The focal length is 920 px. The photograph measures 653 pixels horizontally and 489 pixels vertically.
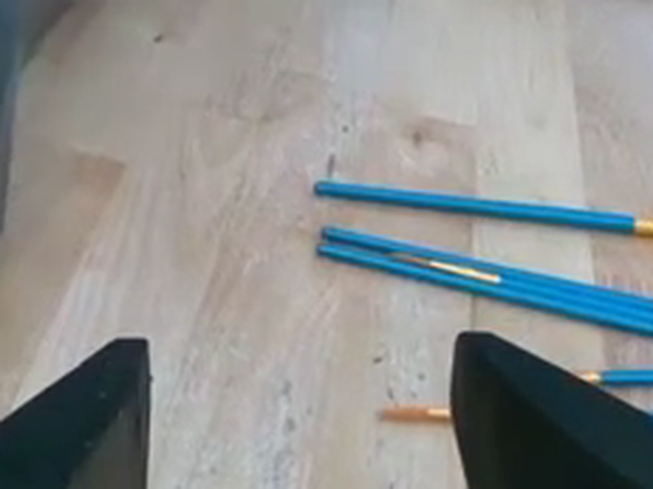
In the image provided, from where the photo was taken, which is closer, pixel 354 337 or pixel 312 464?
pixel 312 464

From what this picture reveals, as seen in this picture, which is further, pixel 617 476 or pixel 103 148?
pixel 103 148

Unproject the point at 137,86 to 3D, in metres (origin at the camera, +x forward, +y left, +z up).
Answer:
(0.397, 0.084, 0.070)

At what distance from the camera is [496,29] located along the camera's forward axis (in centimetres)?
48.9

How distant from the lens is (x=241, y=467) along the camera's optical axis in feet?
0.902

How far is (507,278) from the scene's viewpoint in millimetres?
354

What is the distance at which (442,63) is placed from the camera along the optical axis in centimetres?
45.5

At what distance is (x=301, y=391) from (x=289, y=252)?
0.204 ft

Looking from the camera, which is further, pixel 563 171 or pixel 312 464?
pixel 563 171

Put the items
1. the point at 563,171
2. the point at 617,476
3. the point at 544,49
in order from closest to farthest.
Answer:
the point at 617,476, the point at 563,171, the point at 544,49

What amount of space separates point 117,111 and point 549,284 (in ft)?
0.617

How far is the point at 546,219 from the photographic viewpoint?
38.3cm

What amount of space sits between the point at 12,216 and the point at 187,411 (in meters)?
0.105

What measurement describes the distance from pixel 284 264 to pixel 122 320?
0.065 meters

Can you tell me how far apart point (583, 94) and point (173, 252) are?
232 mm

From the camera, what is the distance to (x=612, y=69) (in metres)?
0.481

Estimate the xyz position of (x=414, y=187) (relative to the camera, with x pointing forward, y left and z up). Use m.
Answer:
(0.385, -0.035, 0.024)

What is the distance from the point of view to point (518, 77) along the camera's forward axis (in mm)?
459

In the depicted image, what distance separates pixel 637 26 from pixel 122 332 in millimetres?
353

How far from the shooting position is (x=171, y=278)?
322 millimetres

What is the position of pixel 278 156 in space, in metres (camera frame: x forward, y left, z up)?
(0.382, 0.021, 0.037)

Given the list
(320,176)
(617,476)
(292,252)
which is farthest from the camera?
(320,176)

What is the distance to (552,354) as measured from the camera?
13.12 inches
